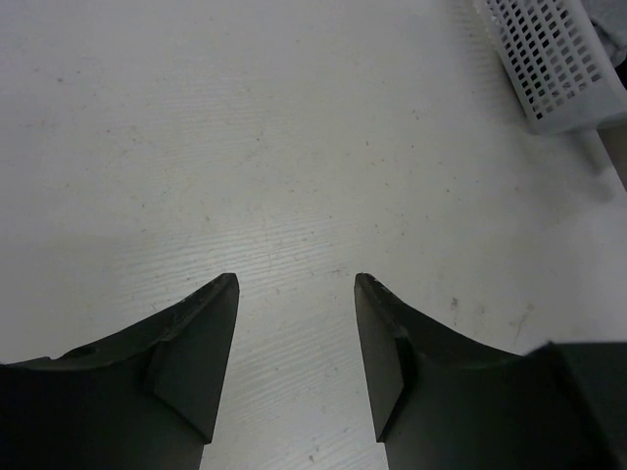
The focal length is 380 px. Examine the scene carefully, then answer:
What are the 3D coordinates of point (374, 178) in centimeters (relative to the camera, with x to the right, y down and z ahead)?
(6.0, -5.4, 33.3)

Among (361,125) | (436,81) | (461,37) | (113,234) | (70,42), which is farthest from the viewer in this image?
(461,37)

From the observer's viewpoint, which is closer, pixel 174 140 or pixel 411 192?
pixel 174 140

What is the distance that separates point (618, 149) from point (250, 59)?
1.688ft

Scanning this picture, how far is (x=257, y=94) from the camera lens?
306 mm

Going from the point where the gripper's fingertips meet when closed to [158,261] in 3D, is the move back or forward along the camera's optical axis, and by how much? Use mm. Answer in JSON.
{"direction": "forward", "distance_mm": 90}

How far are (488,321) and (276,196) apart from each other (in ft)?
0.727

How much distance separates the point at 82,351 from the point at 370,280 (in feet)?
0.287

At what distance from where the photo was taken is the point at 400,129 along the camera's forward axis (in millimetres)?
363

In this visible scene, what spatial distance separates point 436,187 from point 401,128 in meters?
0.065

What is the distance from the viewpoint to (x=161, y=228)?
0.246m

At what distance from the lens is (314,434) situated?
25.1 cm

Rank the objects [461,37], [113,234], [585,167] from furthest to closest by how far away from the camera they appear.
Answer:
[585,167]
[461,37]
[113,234]

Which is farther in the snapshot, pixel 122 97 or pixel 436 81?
pixel 436 81

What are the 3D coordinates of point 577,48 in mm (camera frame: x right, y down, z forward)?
(267, -189, 373)

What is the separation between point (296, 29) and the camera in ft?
1.128

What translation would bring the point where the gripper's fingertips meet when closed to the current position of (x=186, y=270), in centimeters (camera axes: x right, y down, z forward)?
(-7.2, 0.3, 9.6)

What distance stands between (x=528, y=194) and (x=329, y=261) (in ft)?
0.887

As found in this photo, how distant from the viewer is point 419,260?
0.329m

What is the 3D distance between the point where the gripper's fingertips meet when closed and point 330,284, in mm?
140

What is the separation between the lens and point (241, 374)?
242mm

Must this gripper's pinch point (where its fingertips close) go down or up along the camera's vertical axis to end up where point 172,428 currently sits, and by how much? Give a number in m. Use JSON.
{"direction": "down", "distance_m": 0.024}

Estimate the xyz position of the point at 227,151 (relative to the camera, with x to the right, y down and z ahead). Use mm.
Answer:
(-58, -66, 281)

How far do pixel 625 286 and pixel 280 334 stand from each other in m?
0.441

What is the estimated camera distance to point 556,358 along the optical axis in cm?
3.4

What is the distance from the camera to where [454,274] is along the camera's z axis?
34.1 centimetres

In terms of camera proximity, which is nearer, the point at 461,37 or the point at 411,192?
the point at 411,192
